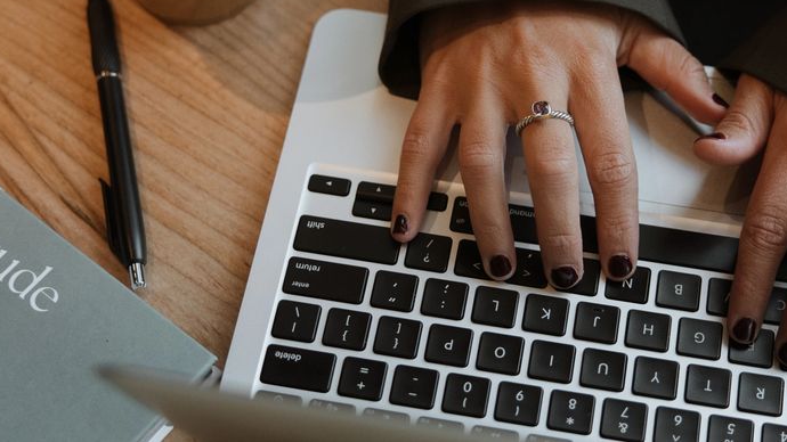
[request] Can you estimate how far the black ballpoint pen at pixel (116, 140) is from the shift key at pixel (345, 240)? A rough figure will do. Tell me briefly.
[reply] It's about 106 millimeters.
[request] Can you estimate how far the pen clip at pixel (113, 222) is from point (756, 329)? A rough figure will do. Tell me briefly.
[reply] It's about 254 millimeters.
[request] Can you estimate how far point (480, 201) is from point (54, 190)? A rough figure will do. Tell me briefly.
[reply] It's about 175 millimeters.
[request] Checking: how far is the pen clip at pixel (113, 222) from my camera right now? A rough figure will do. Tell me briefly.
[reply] Maybe 530 millimeters.
